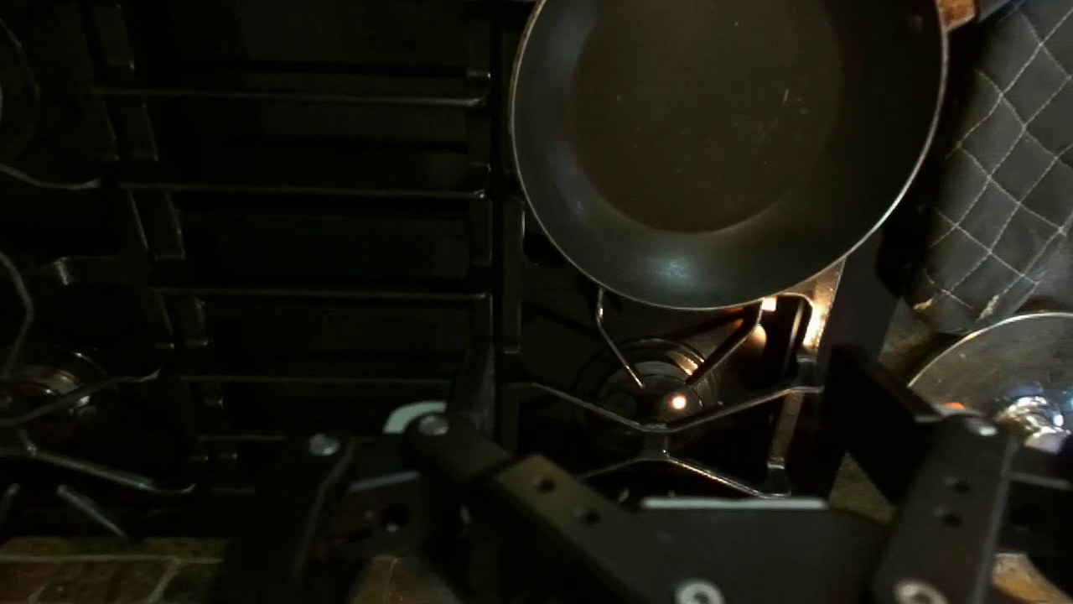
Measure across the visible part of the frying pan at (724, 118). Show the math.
Real size ≈ 19.4 cm
Opposite edges: (514, 154), (924, 154)
Apparent size = 924 − 514 = 410 px
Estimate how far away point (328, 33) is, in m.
0.35
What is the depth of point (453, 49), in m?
0.35
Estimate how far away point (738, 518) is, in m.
0.09
